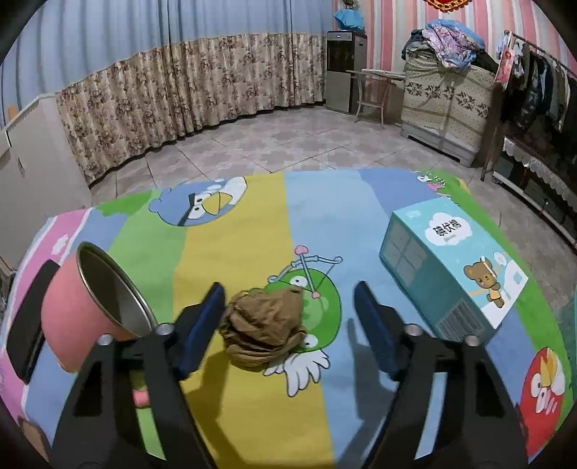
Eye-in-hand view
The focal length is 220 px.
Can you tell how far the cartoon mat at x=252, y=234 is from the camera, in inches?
7.4 inches

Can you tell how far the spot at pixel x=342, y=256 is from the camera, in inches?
6.7 inches

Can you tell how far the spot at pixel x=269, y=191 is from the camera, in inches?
9.1 inches

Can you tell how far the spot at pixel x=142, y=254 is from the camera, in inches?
6.9 inches

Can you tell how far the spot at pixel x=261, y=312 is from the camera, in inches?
4.0 inches

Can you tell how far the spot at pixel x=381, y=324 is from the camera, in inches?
3.1 inches

